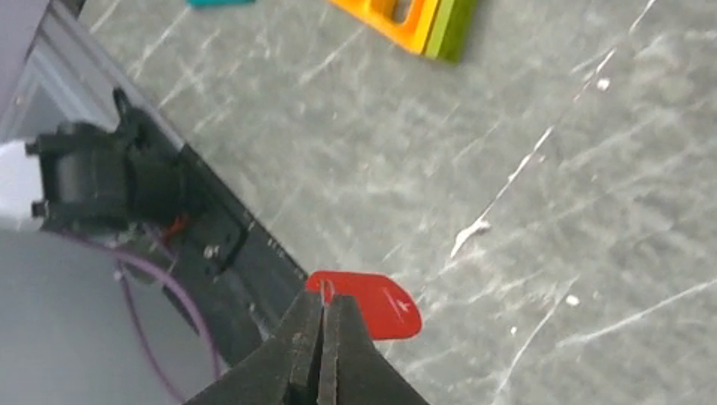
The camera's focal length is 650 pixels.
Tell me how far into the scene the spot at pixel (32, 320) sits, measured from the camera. About 75.4 cm
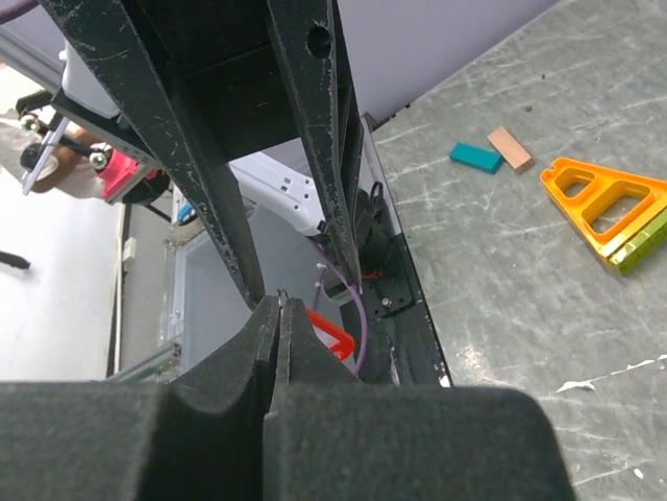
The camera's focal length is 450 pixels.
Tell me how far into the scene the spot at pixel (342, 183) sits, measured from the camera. About 16.7 cm
